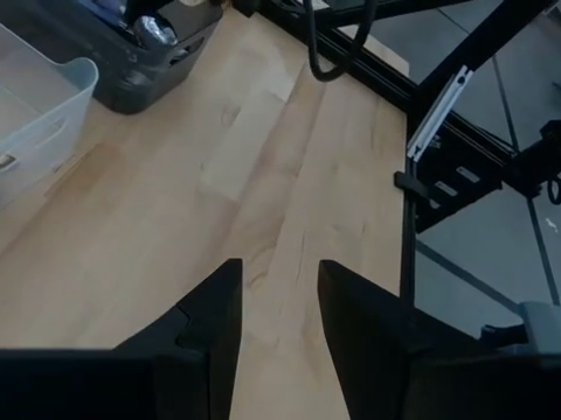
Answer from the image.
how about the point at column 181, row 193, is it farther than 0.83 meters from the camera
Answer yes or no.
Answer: no
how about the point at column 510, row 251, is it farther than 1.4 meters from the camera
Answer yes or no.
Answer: yes
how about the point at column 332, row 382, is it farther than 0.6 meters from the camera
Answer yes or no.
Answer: no
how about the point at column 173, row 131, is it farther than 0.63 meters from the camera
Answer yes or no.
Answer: no
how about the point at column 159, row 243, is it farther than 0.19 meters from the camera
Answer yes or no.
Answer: yes
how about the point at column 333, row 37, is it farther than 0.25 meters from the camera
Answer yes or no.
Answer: yes
